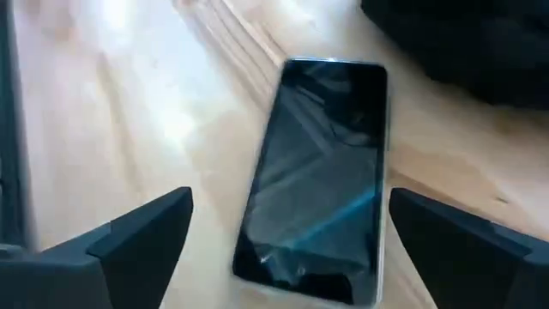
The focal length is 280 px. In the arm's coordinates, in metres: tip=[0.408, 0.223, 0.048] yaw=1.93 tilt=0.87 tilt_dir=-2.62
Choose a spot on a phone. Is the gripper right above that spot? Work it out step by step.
Phone: pixel (317, 179)
Where the gripper would land: (309, 229)
Gap right in the picture ≈ 0.006 m
Gap up in the picture ≈ 0.028 m
Picture right, in the arm's axes = (cos(yaw), sin(yaw)) = (cos(1.93), sin(1.93)) = (-0.352, 0.936)
Picture up, in the arm's axes = (-sin(yaw), cos(yaw)) = (-0.936, -0.352)
Move = gap right · picture right + gap up · picture up = 0.006 · (-0.352, 0.936) + 0.028 · (-0.936, -0.352) = (-0.028, -0.004) m
Goal = tip + move = (0.408, 0.223) + (-0.028, -0.004) = (0.380, 0.219) m
Length of the move = √((-0.028)² + (-0.004)²) = 0.028 m
Lined up (within 0.02 m)? 0.028 ≥ 0.02, so no
